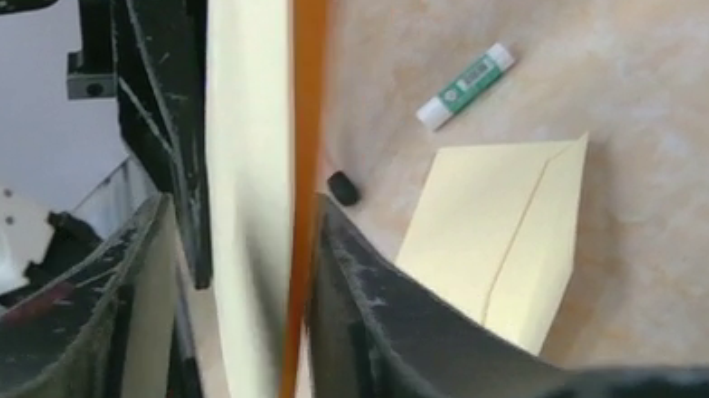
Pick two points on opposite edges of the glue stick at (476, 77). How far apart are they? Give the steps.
Physical size ≈ 8.0 cm
Edge pixels: (424, 124), (506, 51)
Size in the image = sqrt((506 - 424)^2 + (124 - 51)^2) = 110 px
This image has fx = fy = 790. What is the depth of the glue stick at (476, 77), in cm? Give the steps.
Distance = focal length * physical size / size in the image = 790 * 8.0 / 110 = 57.5 cm
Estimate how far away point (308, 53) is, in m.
0.108
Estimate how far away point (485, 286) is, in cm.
47.4
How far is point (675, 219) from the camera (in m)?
0.415
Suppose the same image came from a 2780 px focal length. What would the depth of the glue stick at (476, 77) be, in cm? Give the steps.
Distance = focal length * physical size / size in the image = 2780 * 8.0 / 110 = 202.2 cm
